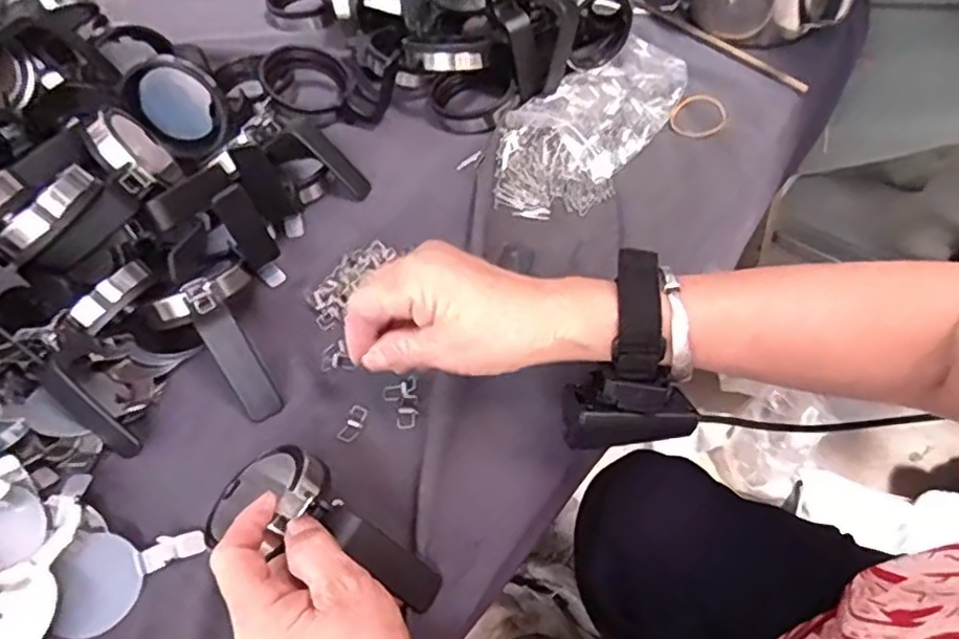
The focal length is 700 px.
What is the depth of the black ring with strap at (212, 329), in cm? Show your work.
Endpoints: (164, 295), (280, 411)
True span ≈ 10.7 cm
Span in pixels = √((280 − 164)² + (411 − 295)²) = 164 px
Distance = focal length × true span / span in pixels = 700 × 10.7 / 164 = 45.7 cm
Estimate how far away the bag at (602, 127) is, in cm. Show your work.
Endpoints: (493, 197), (688, 74)
True span ≈ 18.9 cm
Span in pixels = √((688 − 493)² + (197 − 74)²) = 231 px
Distance = focal length × true span / span in pixels = 700 × 18.9 / 231 = 57.3 cm
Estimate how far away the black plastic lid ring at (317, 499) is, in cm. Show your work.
Endpoints: (214, 503), (441, 579)
True span ≈ 13.0 cm
Span in pixels = √((441 − 214)² + (579 − 503)²) = 239 px
Distance = focal length × true span / span in pixels = 700 × 13.0 / 239 = 38.1 cm
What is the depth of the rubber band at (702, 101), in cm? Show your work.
Endpoints: (668, 120), (728, 120)
True span ≈ 5.1 cm
Span in pixels = 728 − 668 = 60 px
Distance = focal length × true span / span in pixels = 700 × 5.1 / 60 = 59.5 cm
